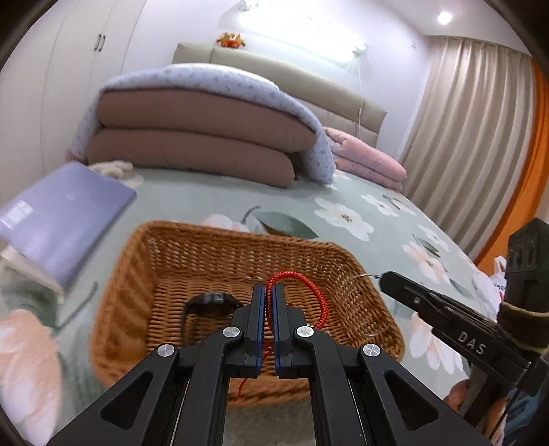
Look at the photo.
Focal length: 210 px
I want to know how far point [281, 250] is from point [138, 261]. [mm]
170 mm
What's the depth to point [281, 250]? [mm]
268 mm
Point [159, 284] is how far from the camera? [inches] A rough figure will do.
9 in
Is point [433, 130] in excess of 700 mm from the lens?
yes
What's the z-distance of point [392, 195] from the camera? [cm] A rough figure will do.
114 cm
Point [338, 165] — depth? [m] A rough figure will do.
1.18 m
